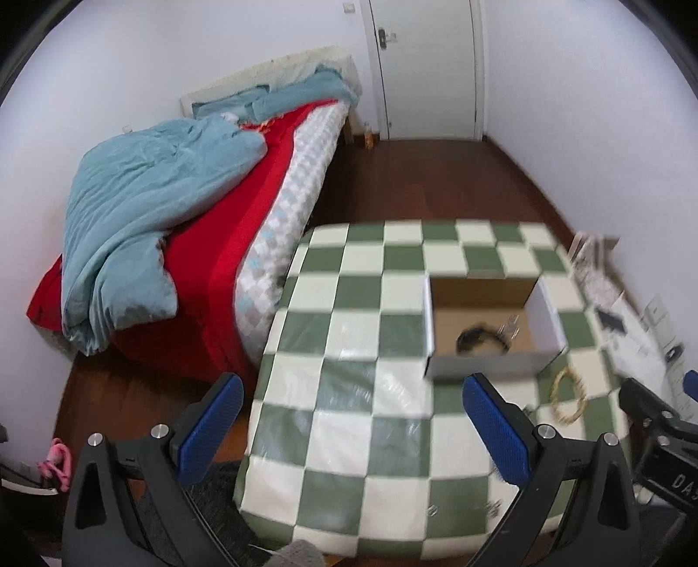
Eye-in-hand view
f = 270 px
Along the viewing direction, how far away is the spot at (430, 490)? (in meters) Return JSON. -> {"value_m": 0.238}
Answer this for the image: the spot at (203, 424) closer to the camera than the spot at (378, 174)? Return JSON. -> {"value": true}
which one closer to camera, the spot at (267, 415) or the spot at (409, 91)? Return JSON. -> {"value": "spot at (267, 415)"}
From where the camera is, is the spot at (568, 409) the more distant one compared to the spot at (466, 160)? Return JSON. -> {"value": false}
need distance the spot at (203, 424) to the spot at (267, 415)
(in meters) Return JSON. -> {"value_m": 0.288}
